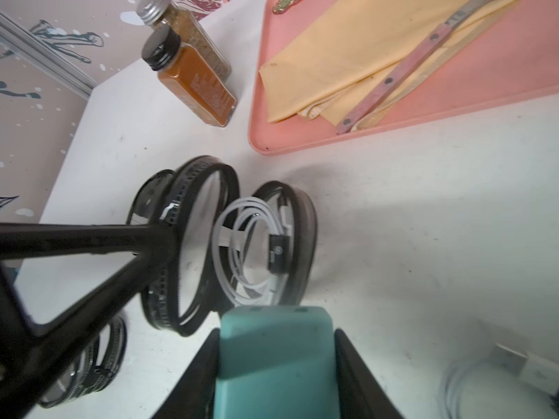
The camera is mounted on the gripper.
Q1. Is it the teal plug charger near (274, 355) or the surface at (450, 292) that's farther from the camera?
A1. surface at (450, 292)

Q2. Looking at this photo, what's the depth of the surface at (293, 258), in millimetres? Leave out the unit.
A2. 133

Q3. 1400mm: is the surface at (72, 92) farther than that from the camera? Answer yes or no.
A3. no

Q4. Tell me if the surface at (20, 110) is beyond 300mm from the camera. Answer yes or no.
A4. yes

